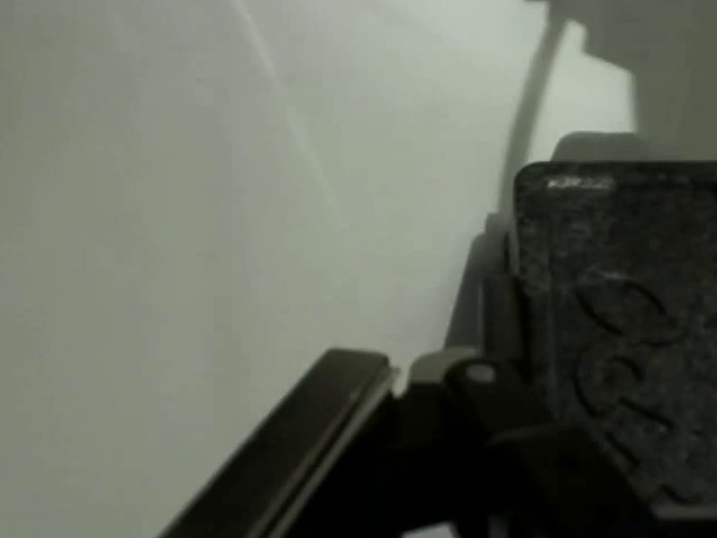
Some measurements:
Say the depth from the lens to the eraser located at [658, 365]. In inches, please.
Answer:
About 5.6 in.
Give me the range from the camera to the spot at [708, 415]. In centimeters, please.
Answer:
About 13.6 cm.
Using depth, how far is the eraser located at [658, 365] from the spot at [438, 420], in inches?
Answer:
About 1.8 in.
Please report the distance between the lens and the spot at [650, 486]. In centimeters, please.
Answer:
About 12.7 cm.
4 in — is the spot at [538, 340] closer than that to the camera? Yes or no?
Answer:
No.
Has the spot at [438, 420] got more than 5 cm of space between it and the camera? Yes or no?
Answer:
Yes.
